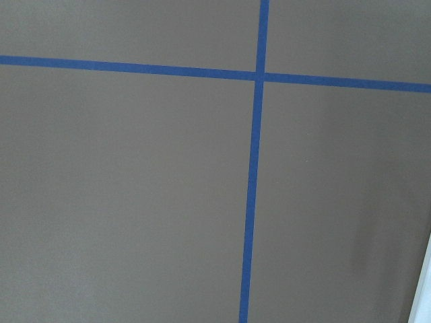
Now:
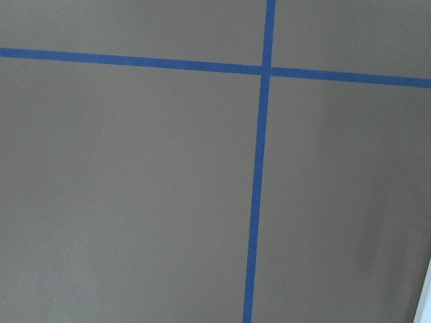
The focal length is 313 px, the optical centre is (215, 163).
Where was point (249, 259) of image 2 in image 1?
[245, 262]
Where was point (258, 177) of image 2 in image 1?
[253, 181]
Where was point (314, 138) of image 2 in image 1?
[307, 142]
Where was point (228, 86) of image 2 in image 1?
[223, 91]
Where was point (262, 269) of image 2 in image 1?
[258, 272]
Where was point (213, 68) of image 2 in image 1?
[207, 74]
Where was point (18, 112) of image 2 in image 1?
[16, 118]
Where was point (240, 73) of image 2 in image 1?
[234, 78]
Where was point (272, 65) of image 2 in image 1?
[265, 71]
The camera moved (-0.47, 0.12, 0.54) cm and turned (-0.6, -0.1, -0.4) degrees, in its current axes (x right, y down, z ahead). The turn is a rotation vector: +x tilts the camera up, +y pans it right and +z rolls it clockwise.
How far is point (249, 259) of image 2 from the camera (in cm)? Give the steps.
Match in image 1: (245, 262)
Lens distortion: small
Without the rotation = (245, 262) rotated by (0.6, 0.1, 0.4) degrees = (245, 259)
Disparity in x = 245 − 249 = -4 px, too small to triangulate
Depth ≈ 35.6 cm
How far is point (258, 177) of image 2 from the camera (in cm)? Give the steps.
Match in image 1: (253, 181)
Lens distortion: small
Without the rotation = (253, 181) rotated by (0.6, 0.1, 0.4) degrees = (253, 178)
Disparity in x = 253 − 258 = -5 px, too small to triangulate
Depth ≈ 35.2 cm
